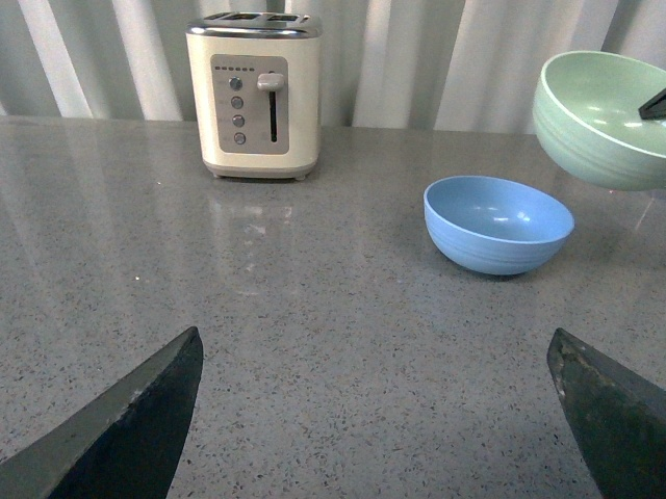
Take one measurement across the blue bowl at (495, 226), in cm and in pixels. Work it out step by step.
True size ≈ 11.6 cm
Edge pixels: (424, 210), (564, 242)
Apparent size = √((564 - 424)² + (242 - 210)²) = 144 px
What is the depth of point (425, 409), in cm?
26.0
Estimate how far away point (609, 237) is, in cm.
45.6
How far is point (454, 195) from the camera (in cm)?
43.4
